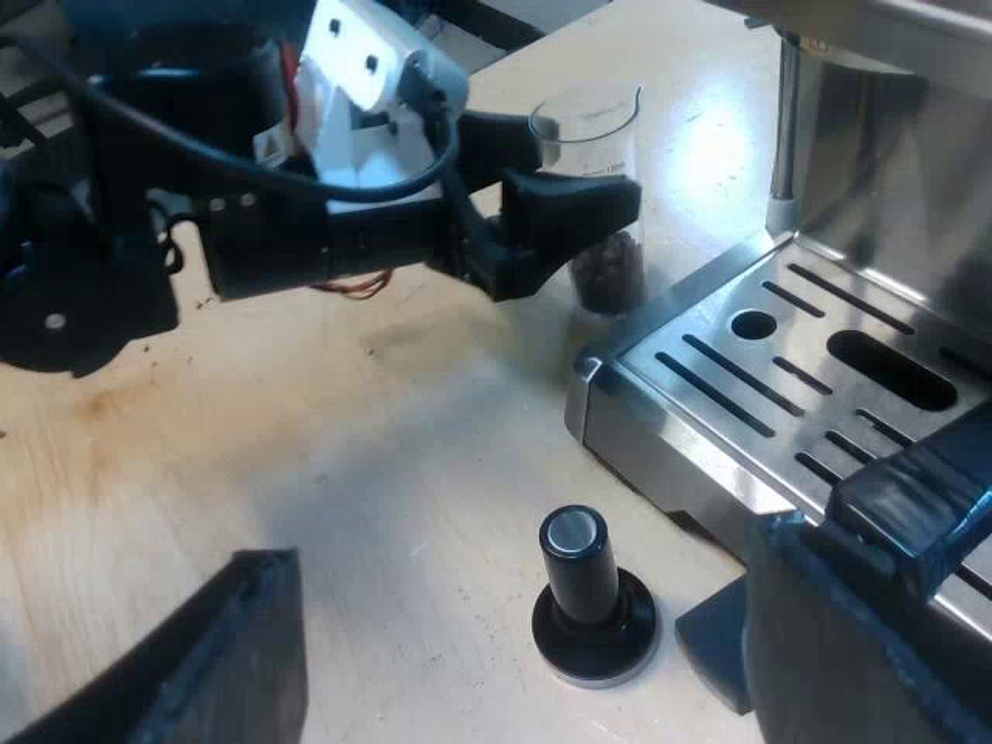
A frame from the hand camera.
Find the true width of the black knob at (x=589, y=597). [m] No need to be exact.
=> Around 0.05m, I'd say.
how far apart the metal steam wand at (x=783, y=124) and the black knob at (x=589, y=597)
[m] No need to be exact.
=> 0.21m
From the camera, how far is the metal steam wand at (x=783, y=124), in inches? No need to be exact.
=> 15in.
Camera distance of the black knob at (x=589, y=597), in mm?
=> That's 349mm.
